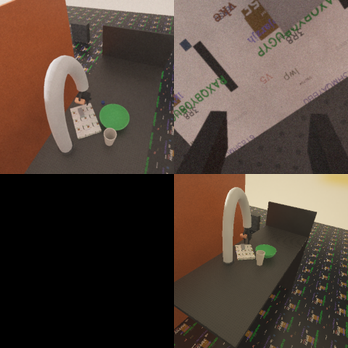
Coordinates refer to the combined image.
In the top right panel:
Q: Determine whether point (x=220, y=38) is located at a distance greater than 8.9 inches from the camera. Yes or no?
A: no
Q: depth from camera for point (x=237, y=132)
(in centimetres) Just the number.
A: 11.2
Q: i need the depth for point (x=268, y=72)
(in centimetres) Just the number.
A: 10.1
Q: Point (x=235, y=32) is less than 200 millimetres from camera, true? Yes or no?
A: yes
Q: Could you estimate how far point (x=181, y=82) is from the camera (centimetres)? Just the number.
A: 10.6
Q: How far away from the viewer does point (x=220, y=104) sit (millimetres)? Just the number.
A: 108
